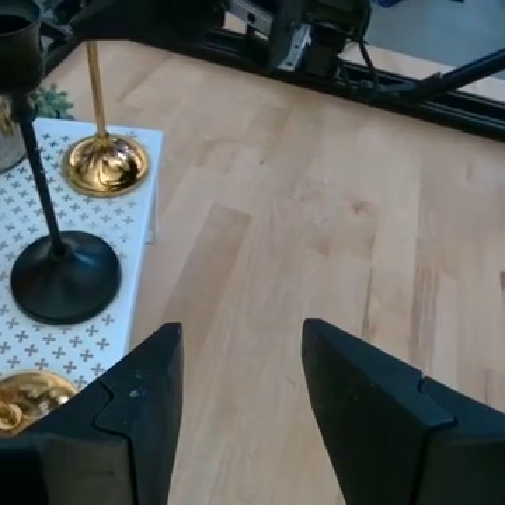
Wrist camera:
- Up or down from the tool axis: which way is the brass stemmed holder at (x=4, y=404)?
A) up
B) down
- B
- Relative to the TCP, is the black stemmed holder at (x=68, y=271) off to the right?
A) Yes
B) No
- B
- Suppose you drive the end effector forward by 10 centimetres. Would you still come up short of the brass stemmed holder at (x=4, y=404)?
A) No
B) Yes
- A
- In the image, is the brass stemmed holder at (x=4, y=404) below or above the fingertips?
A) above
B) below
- B
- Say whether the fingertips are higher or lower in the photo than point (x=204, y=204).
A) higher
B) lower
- B
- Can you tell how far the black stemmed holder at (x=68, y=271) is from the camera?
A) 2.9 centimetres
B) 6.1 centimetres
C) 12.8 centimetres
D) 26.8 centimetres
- D
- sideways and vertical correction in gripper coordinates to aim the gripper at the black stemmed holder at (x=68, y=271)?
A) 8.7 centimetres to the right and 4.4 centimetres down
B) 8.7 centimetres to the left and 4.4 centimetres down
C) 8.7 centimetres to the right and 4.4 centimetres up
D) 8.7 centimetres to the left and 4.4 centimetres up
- B
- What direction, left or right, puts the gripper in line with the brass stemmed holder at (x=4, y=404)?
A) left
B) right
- A
